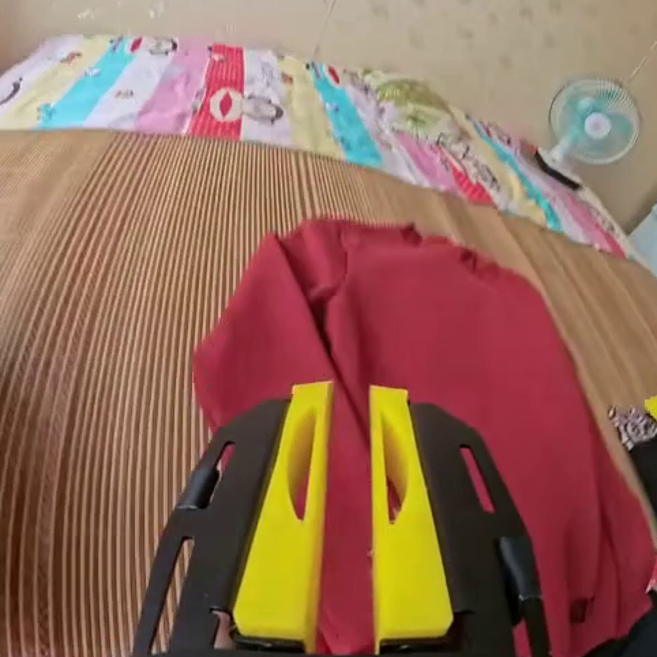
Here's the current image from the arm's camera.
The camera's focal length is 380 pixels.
> So how far away from us is the spot at [432, 631] in this picture in millimeters? No need to be exact. Return JSON.
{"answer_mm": 52}
> Identify whichever of the spot at [239, 210] and the spot at [276, 138] lies farther from the camera. Return JSON.
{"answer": "spot at [276, 138]"}
> How far would I have to move to get from the spot at [432, 631] to the spot at [334, 120] in a straight line in millimeters? No need to be exact. Return JSON.
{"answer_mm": 1222}
